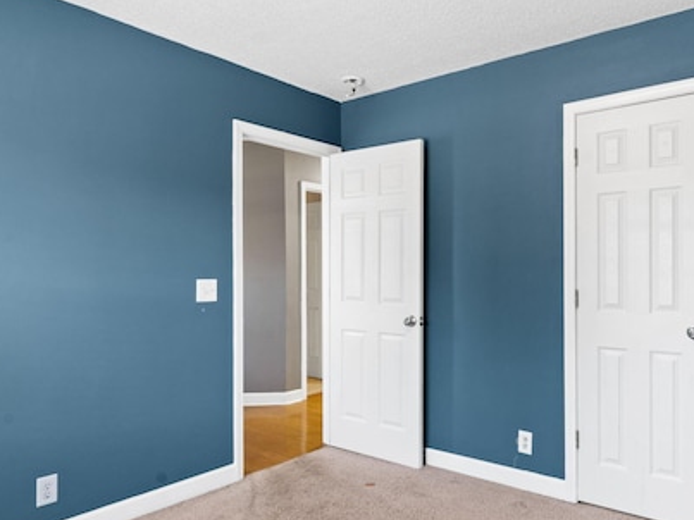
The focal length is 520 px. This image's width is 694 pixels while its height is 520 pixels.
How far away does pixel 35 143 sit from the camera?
250 cm

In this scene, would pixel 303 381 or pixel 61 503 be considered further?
pixel 303 381

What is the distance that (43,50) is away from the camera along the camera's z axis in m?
2.53

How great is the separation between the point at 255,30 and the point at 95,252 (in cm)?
138

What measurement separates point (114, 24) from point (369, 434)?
9.18 feet

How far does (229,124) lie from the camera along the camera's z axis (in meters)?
3.23

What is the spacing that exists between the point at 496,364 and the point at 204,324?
172 centimetres

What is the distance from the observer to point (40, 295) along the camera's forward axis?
2.49 meters

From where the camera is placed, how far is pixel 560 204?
2773 millimetres

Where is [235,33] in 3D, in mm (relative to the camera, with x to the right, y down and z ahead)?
(-575, -1195, 2855)

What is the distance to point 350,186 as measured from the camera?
12.1 feet

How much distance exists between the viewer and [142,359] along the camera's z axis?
282cm

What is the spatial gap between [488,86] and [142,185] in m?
2.04

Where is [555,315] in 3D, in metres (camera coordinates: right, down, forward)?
(1.16, 0.31, 2.78)

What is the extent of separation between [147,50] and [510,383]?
8.88 feet

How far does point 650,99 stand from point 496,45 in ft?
2.87

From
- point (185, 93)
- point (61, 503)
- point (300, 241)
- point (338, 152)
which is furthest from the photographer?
point (300, 241)

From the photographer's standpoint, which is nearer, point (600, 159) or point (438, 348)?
point (600, 159)

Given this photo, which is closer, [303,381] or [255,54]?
[255,54]

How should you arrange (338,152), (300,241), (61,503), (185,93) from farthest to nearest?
(300,241), (338,152), (185,93), (61,503)

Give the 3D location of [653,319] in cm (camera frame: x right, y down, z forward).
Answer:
(153, 30, 245)

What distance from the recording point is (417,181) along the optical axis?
3.31 meters

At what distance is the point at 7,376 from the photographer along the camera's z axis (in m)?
2.39
